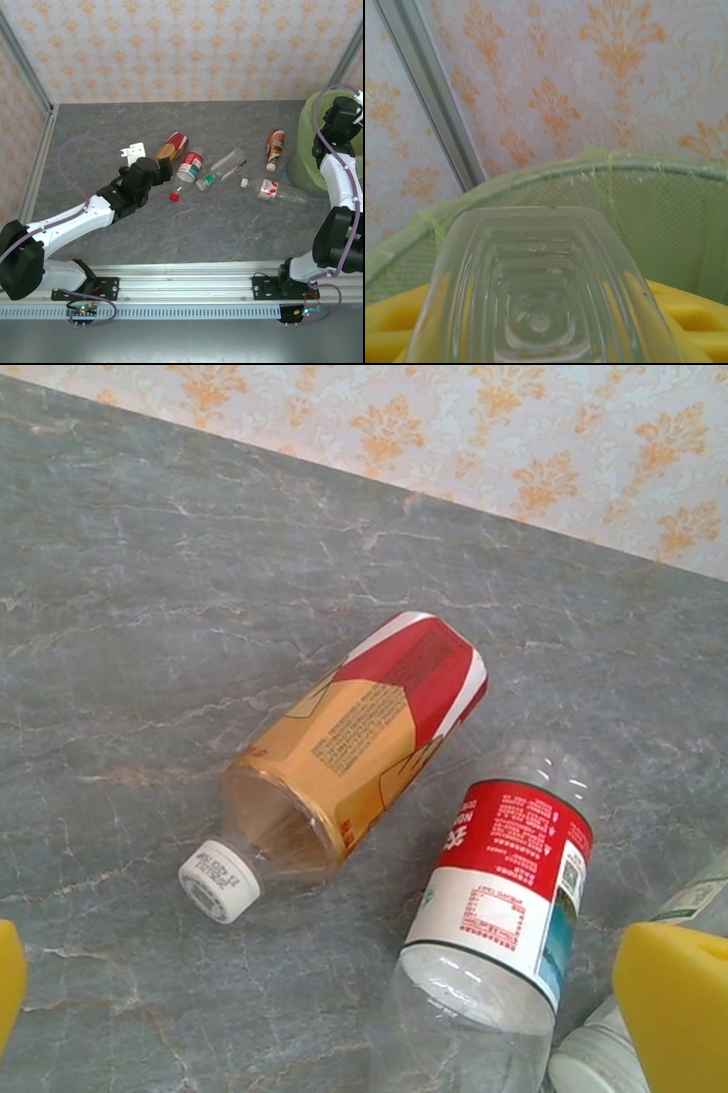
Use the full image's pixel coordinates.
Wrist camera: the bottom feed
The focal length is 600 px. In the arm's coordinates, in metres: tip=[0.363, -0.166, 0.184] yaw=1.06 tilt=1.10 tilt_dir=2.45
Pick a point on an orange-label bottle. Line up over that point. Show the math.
Orange-label bottle: pixel (349, 745)
Going straight down, the gripper lands at: (180, 1069)
Error right in the picture ≈ 0.048 m
Error up in the picture ≈ 0.115 m
Picture right, in the arm's axes = (cos(yaw), sin(yaw)) = (cos(1.06), sin(1.06)) = (0.489, 0.872)
Picture up, in the arm's axes = (-sin(yaw), cos(yaw)) = (-0.872, 0.489)
Move = error right * picture right + error up * picture up = 0.048 * (0.489, 0.872) + 0.115 * (-0.872, 0.489) = (-0.077, 0.098) m
Target = tip + move = (0.363, -0.166) + (-0.077, 0.098) = (0.286, -0.068) m
Length of the move = sqrt((-0.077)^2 + 0.098^2) = 0.125 m
Lined up already (within 0.02 m)? 0.125 >= 0.02, so no
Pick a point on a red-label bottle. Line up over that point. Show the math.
Red-label bottle: pixel (501, 896)
Going straight down, the gripper lands at: (180, 1069)
Error right in the picture ≈ 0.114 m
Error up in the picture ≈ 0.058 m
Picture right, in the arm's axes = (cos(yaw), sin(yaw)) = (cos(1.06), sin(1.06)) = (0.489, 0.872)
Picture up, in the arm's axes = (-sin(yaw), cos(yaw)) = (-0.872, 0.489)
Move = error right * picture right + error up * picture up = 0.114 * (0.489, 0.872) + 0.058 * (-0.872, 0.489) = (0.005, 0.128) m
Target = tip + move = (0.363, -0.166) + (0.005, 0.128) = (0.368, -0.038) m
Length of the move = sqrt(0.005^2 + 0.128^2) = 0.128 m
Lined up already (within 0.02 m)? 0.128 >= 0.02, so no
